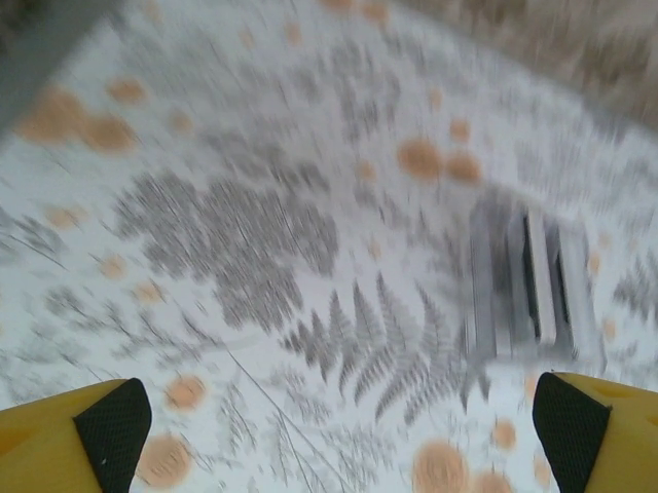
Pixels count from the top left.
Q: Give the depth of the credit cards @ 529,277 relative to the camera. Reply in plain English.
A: The z-distance from the camera to the credit cards @ 529,277 is 26.1cm.
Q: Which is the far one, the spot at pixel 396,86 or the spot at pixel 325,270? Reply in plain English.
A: In terms of distance to the camera, between the spot at pixel 396,86 and the spot at pixel 325,270 the larger belongs to the spot at pixel 396,86.
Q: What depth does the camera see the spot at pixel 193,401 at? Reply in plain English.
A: Along the camera's viewing axis, the spot at pixel 193,401 is 24.5cm out.
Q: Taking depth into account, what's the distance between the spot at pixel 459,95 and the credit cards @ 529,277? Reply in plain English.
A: The direct distance between the spot at pixel 459,95 and the credit cards @ 529,277 works out to 20.1cm.
